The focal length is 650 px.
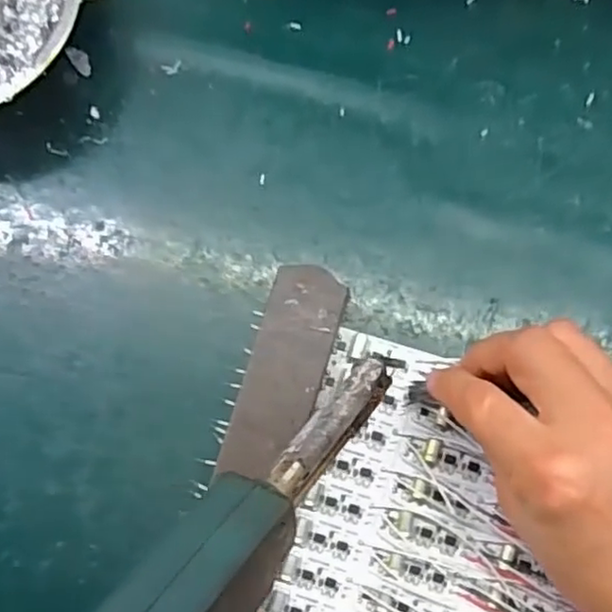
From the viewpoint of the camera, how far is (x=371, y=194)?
1.073ft

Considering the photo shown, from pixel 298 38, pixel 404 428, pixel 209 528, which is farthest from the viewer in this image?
pixel 298 38

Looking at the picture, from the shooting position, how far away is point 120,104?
13.32 inches

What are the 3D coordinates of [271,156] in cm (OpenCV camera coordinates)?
(-1.8, -6.9, 33.1)

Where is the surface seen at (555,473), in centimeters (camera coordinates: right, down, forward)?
(8.3, 5.7, 21.3)

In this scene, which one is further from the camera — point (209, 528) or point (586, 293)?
point (586, 293)

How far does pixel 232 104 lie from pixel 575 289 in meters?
0.187

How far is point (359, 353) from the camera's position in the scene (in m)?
0.306

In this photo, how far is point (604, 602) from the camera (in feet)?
0.754

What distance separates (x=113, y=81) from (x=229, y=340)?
143 mm

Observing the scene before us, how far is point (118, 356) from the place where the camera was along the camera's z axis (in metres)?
0.312

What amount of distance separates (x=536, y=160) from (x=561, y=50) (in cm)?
5.5

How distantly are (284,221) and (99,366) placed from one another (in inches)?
4.52

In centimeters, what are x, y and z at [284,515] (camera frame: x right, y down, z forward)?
(-0.7, 6.4, 18.8)

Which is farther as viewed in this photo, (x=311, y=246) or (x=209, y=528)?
(x=311, y=246)

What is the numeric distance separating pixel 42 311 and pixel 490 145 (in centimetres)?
23.3

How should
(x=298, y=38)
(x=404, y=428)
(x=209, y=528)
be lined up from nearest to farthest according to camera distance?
(x=209, y=528) → (x=404, y=428) → (x=298, y=38)

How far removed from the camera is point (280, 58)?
1.116 ft

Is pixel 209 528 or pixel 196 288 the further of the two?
pixel 196 288

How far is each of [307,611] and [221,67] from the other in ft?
0.872

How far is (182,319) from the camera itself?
31.3cm

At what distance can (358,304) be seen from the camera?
1.036 ft

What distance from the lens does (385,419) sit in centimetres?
30.3
